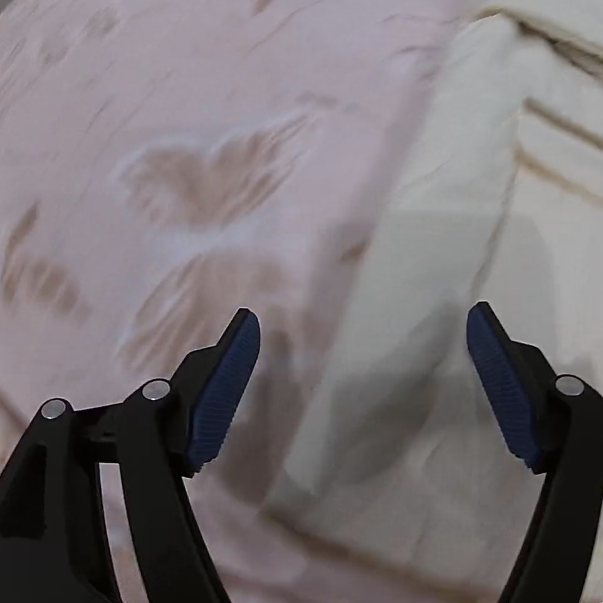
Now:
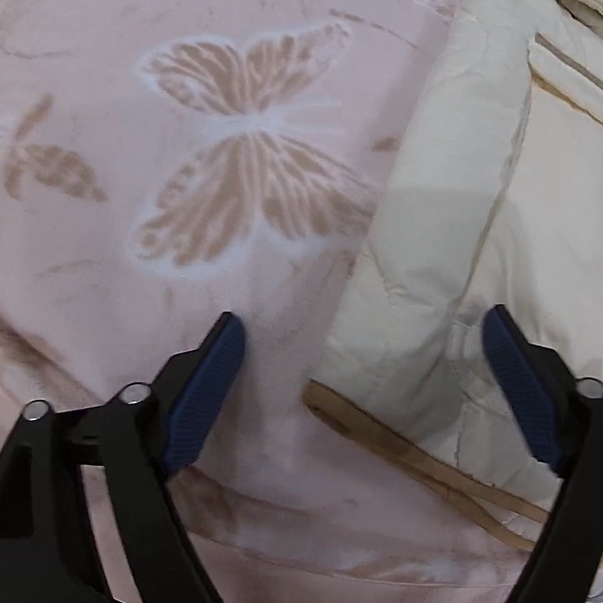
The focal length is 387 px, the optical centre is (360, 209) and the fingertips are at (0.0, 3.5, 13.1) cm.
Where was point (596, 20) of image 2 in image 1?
[596, 65]
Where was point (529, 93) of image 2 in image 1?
[513, 178]
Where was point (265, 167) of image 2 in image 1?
[235, 284]
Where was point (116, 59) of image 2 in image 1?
[93, 165]
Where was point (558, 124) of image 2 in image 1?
[543, 216]
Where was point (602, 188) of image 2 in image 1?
[592, 282]
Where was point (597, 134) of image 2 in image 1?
[590, 218]
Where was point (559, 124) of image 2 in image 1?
[544, 216]
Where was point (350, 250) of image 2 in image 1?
[316, 370]
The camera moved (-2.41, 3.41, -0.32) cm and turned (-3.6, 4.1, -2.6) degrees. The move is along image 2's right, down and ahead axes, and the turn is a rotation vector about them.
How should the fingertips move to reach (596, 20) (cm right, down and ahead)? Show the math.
Match in image 1: (596, 65)
Lens distortion: too large to triangulate
Estimated depth ~ 21.7 cm
Right of the camera ~ 17.1 cm
Down from the camera ~ -13.7 cm
From the fingertips = (right, down, depth) - fingertips = (17.1, -13.7, 21.7) - (0.0, 3.5, 13.1) = (17.1, -17.2, 8.6) cm
Between the fingers? no
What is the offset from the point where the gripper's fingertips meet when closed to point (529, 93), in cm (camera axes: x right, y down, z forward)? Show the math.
Match in image 1: (513, 178)
Lens distortion: too large to triangulate
Estimated depth ~ 16.1 cm
Right of the camera ~ 7.8 cm
Down from the camera ~ -5.4 cm
From the fingertips = (right, down, depth) - fingertips = (7.8, -5.4, 16.1) - (0.0, 3.5, 13.1) = (7.8, -8.9, 3.0) cm
Between the fingers? no
